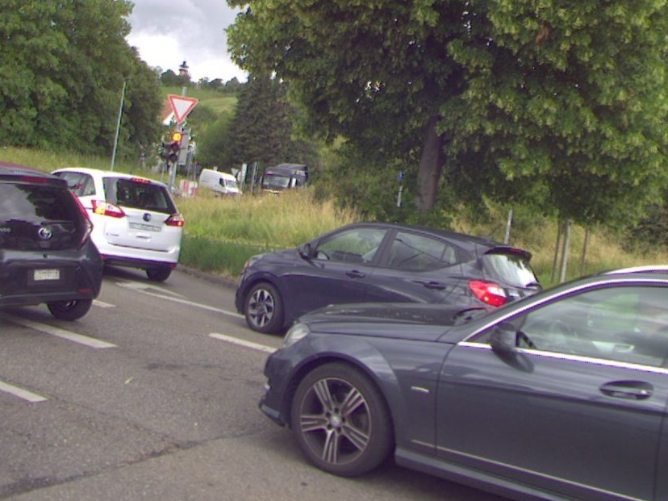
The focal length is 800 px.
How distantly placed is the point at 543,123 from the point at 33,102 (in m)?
57.5

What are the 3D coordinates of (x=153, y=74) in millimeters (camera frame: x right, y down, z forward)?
(-17691, -16602, 76505)

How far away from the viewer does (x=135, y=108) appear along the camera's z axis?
74621 mm

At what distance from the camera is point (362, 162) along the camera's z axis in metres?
15.1

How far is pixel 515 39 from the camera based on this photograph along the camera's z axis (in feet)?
33.6

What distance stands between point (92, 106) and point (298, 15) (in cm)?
5846

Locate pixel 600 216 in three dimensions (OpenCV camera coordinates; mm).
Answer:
(4570, -581, 13866)

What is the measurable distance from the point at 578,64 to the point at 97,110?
61.8 meters

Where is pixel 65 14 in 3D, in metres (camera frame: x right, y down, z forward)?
(-20.90, -17.70, 60.13)

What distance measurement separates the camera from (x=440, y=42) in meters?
11.7

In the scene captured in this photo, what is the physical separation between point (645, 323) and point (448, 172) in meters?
12.1

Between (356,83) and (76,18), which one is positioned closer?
(356,83)

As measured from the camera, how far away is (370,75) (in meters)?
11.8

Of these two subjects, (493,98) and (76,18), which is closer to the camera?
(493,98)

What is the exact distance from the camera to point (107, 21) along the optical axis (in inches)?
2469

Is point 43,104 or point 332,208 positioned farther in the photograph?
point 43,104

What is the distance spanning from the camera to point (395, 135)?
14.9m

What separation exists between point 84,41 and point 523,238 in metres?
44.2

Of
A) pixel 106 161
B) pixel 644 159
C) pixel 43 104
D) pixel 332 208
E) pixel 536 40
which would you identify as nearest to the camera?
pixel 536 40

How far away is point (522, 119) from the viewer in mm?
11037

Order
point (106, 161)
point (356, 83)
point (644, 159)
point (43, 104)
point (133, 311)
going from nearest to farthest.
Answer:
1. point (133, 311)
2. point (644, 159)
3. point (356, 83)
4. point (43, 104)
5. point (106, 161)

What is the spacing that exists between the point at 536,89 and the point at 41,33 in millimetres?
56406

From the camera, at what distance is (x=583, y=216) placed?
538 inches
